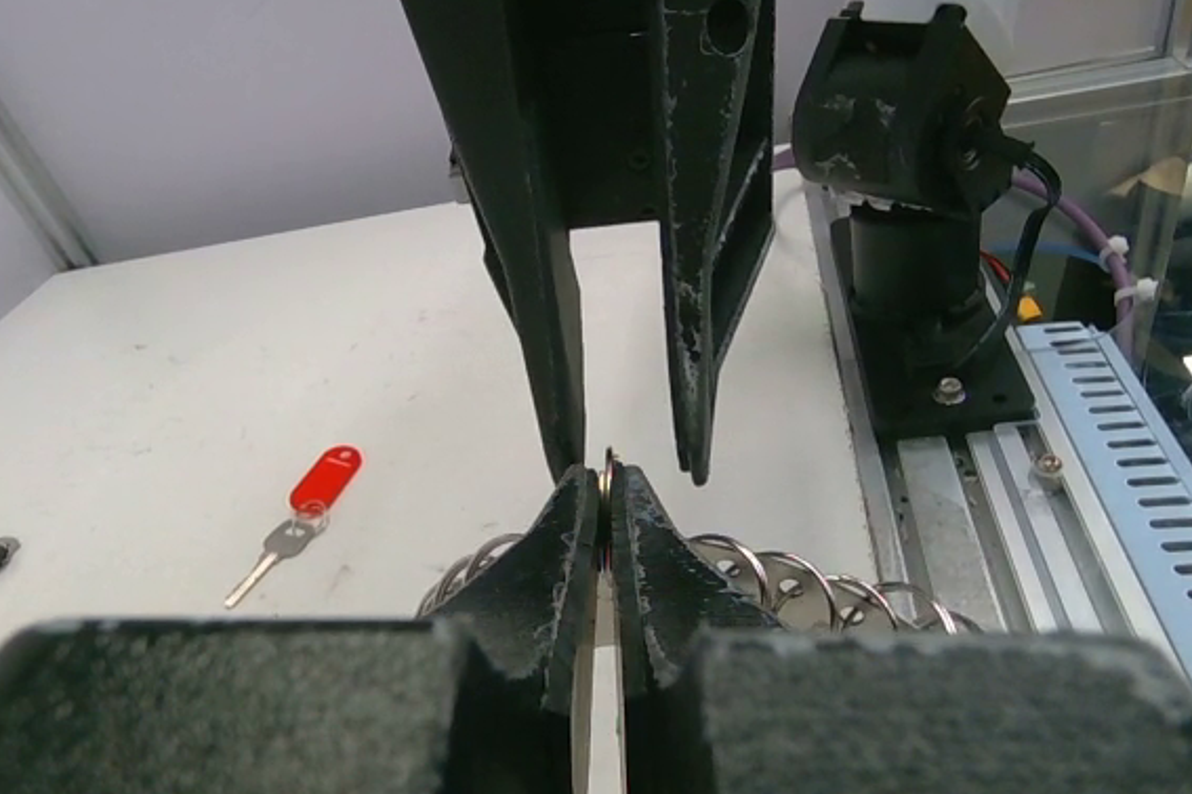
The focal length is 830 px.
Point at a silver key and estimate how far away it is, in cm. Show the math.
Pixel: (295, 532)
Opposite edges: (225, 602), (307, 521)
Size in the image = sqrt((307 - 225)^2 + (602 - 521)^2) = 115 px
True size: about 5.3 cm
Distance from the camera = focal length * true size / size in the image = 830 * 5.3 / 115 = 38.3 cm
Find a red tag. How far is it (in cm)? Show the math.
Pixel: (326, 479)
Opposite edges: (298, 514), (354, 448)
Size in the image = sqrt((354 - 298)^2 + (514 - 448)^2) = 87 px
True size: about 4.6 cm
Distance from the camera = focal length * true size / size in the image = 830 * 4.6 / 87 = 43.9 cm
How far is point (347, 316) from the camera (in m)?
0.58
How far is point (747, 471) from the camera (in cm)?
37.7
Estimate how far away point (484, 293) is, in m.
0.56
